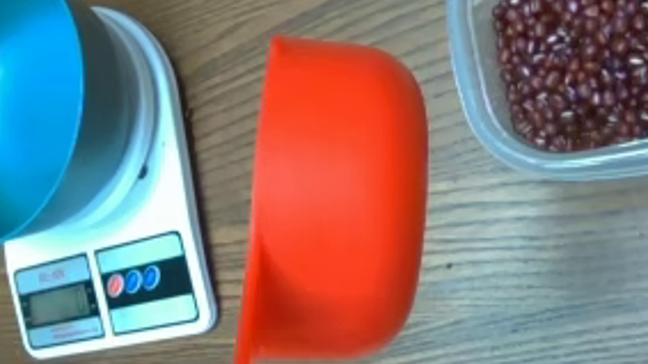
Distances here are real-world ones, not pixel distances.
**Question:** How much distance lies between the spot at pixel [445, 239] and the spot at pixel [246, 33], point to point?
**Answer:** 6.9 inches

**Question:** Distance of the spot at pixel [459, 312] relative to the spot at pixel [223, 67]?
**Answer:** 8.0 inches

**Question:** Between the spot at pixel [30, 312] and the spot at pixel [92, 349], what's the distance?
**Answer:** 2.2 inches

